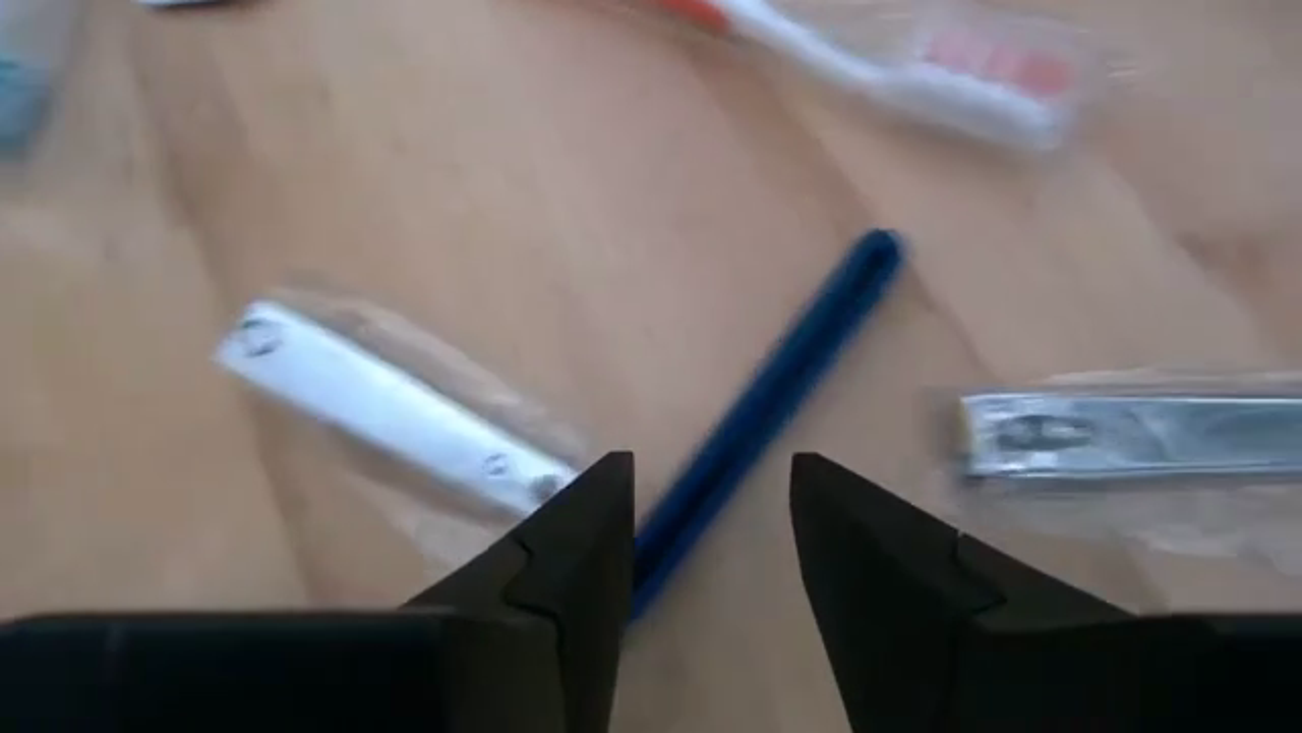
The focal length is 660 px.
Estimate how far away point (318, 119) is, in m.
0.17
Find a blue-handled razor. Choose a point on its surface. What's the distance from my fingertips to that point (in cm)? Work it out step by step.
Where the fingertips would meet: pixel (717, 488), depth ≈ 11.0 cm
Blue-handled razor: pixel (763, 408), depth ≈ 12.6 cm
Ahead = object depth - fingertip depth = 12.6 - 11.0 = 1.6 cm
Right of the fingertips ≈ 1.0 cm
Down from the fingertips ≈ -1.2 cm
Total distance = sqrt(ahead^2 + right^2 + down^2) = sqrt(1.6^2 + 1.0^2 + (-1.2)^2) = 2.2 cm
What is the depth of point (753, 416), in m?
0.12
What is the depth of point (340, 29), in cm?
17.6
